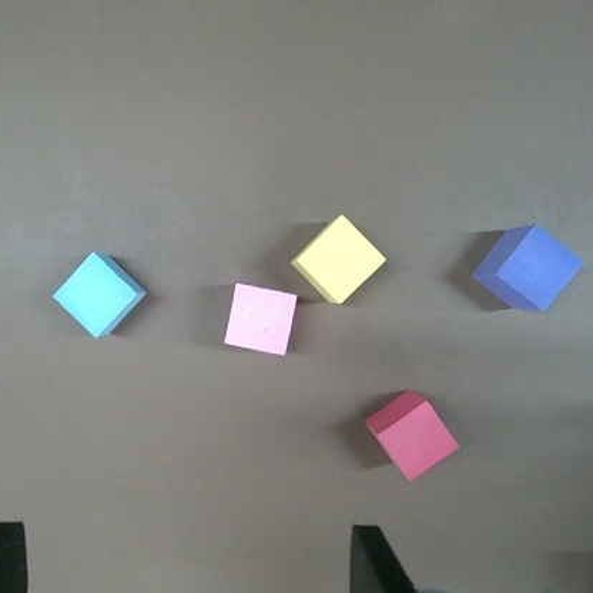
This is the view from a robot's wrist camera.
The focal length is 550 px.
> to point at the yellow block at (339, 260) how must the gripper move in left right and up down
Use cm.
right by 12.1 cm and up by 11.4 cm
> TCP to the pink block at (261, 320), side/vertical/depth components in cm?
right by 4.7 cm, up by 5.7 cm and forward by 37.7 cm
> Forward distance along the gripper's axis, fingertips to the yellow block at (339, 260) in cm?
around 37.2 cm
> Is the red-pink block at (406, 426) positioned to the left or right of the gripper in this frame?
right
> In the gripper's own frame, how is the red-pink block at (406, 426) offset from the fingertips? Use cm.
right by 19.2 cm, down by 4.9 cm and forward by 37.8 cm
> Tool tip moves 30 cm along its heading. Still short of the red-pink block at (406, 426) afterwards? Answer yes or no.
yes
